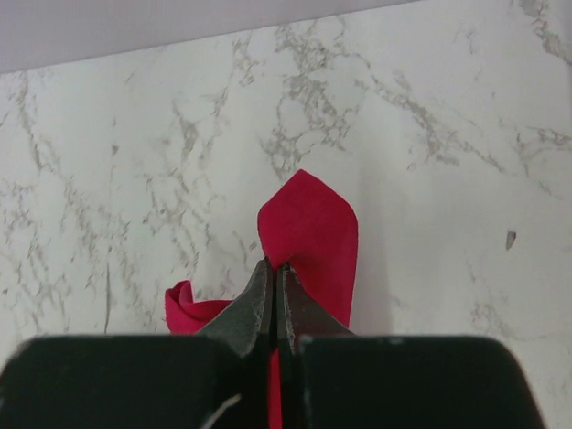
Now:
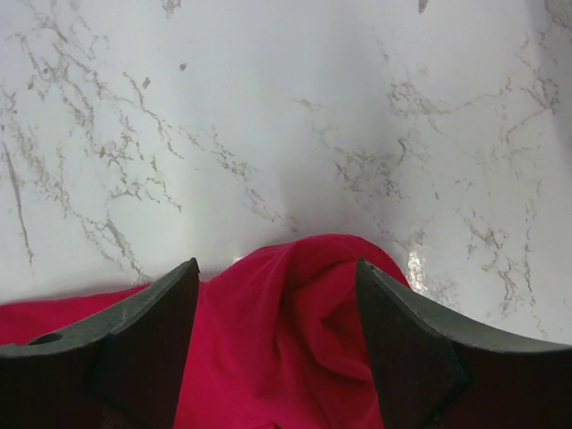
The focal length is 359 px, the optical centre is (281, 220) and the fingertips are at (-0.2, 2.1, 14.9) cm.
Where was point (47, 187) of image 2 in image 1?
[137, 312]
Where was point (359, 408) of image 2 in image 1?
out of view
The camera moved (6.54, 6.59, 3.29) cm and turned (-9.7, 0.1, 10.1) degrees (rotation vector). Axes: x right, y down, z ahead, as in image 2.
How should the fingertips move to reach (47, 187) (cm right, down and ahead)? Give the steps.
Match in image 1: (137, 312)
Lens distortion: small
Without the rotation = (137, 312) rotated by (9.7, -0.1, -10.1) degrees = (154, 273)
Shift in x = 154 - 47 = 107 px
Pixels from centre = 154 - 281 = -127 px
Depth = (focal length * move right - pixels from centre * move ahead) / shift = (359 * 6.54 - (-127) * 3.29) / 107 = (2347.86 - (-417.83)) / 107 = 2765.69 / 107 = 25.8 cm
Right of the camera: about -17.0 cm
Down from the camera: about -2.4 cm
Offset = (right, down, depth) - fingertips = (-17.0, -2.4, 25.8) - (-0.2, 2.1, 14.9) = (-16.8, -4.5, 10.9) cm
Would closing now pinch that exact spot? no
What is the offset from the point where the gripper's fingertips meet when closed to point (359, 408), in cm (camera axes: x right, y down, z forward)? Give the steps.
Match in image 1: out of view, so can't triangulate
Depth: about 14.1 cm
Right of the camera = (x - centre x) * depth / focal length = (359 - 281) * 14.1 / 359 = 3.1 cm
Down from the camera = (y - centre y) * depth / focal length = (408 - 220) * 14.1 / 359 = 7.4 cm
Offset = (right, down, depth) - fingertips = (3.1, 7.4, 14.1) - (-0.2, 2.1, 14.9) = (3.3, 5.3, -0.8) cm
Would closing now pinch that exact spot? no
